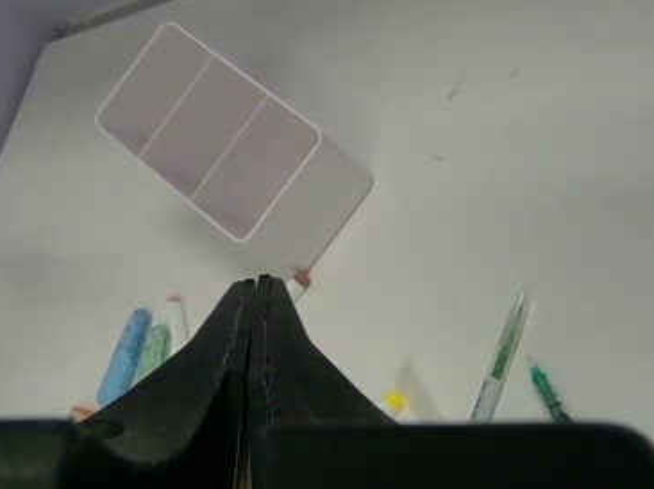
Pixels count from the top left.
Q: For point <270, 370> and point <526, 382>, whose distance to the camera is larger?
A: When point <270, 370> and point <526, 382> are compared by camera distance, the farther is point <526, 382>.
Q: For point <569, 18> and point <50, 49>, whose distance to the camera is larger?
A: When point <569, 18> and point <50, 49> are compared by camera distance, the farther is point <50, 49>.
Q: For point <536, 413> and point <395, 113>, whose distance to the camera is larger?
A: When point <536, 413> and point <395, 113> are compared by camera distance, the farther is point <395, 113>.
